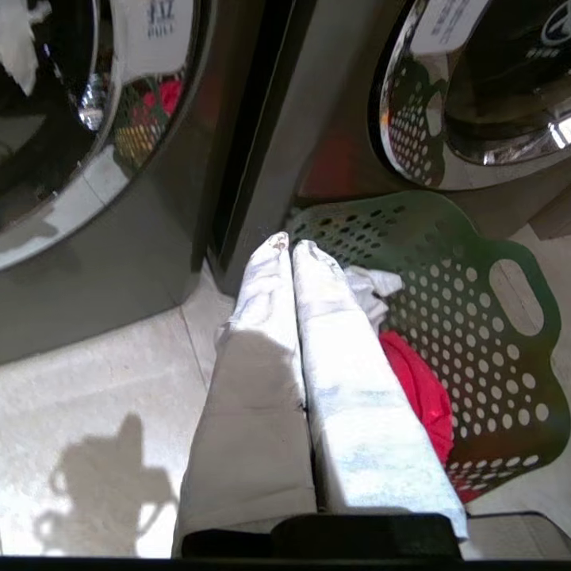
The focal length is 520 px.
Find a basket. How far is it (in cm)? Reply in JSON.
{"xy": [473, 317], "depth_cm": 69.0}
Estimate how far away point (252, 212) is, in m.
0.666
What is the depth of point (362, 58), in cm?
44.5
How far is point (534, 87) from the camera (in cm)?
56.5
